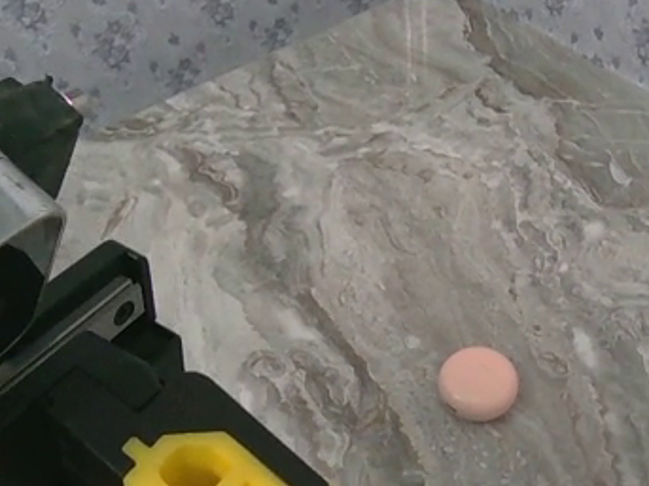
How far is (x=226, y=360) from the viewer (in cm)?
49.7

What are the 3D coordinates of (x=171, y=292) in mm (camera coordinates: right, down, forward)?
(-110, 36, 544)

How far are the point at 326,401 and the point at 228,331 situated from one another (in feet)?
0.30

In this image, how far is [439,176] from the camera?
0.60m

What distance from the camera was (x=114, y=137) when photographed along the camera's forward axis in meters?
0.68

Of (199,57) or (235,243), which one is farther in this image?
(199,57)

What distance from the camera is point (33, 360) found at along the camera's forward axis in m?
0.15

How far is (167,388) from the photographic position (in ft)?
0.47

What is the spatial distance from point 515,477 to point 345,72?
0.43 m

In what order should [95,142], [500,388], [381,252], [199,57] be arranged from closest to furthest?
[500,388] < [381,252] < [95,142] < [199,57]

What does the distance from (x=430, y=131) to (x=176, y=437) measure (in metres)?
0.54

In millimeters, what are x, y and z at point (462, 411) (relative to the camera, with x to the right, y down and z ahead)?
(84, 102, 439)

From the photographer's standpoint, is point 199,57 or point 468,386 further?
point 199,57

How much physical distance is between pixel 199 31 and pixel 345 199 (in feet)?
0.95

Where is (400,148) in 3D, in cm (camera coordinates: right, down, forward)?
(6.5, -8.0, 63.3)

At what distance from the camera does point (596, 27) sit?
0.70 metres

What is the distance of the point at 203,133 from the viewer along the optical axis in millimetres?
671

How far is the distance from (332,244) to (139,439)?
43.0 centimetres

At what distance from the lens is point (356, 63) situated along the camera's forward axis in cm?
72.7

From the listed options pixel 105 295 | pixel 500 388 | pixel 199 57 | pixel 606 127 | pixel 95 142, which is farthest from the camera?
pixel 199 57

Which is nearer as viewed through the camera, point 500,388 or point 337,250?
point 500,388

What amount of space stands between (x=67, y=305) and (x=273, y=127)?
0.52 m

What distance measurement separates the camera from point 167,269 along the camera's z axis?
1.841 ft
